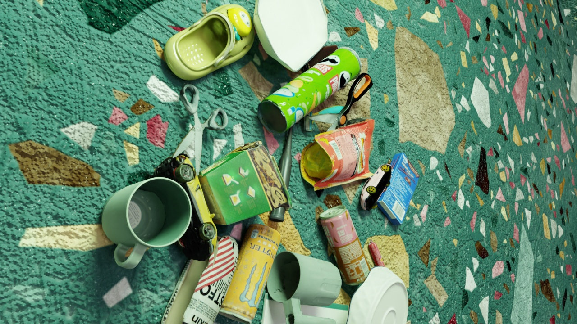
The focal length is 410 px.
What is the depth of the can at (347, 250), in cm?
80.2
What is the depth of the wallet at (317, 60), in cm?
87.9
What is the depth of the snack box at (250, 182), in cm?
63.6
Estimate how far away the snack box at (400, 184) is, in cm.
97.5
